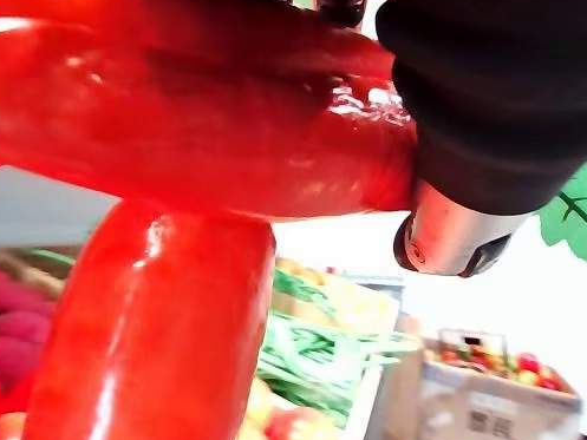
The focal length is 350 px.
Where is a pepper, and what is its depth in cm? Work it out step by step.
Location: (150, 361)
Edges: (54, 321), (256, 361)
Apparent size = √((256 − 54)² + (361 − 321)²) = 206 px
Actual size ≈ 4.8 cm
Distance = focal length × actual size ÷ apparent size = 350 × 4.8 ÷ 206 = 8.2 cm
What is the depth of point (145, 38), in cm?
6.7
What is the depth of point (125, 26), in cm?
6.6
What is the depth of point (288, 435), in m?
0.223
